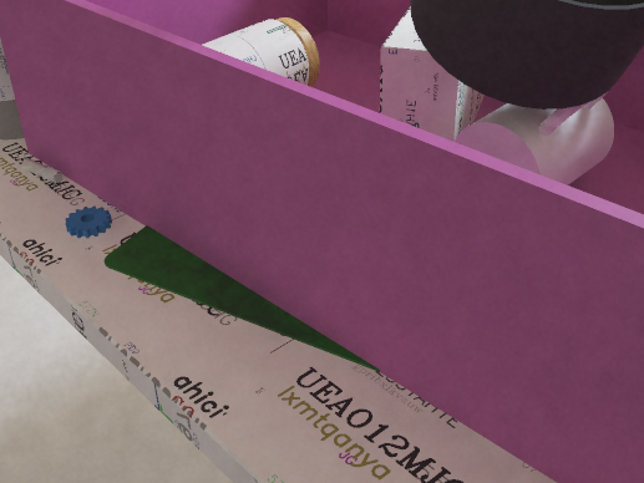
In this image, the depth of the battery at (x=42, y=171) is roughly 0.737m.
The direct distance between the gear at (x=89, y=222) and the battery at (x=42, y=171) works out to 0.099m.
Between the gear at (x=89, y=222) and the spot at (x=637, y=425), the more distant from the lens is the gear at (x=89, y=222).
The Euclidean distance from the spot at (x=84, y=189) to the spot at (x=213, y=342) measures 0.237m.
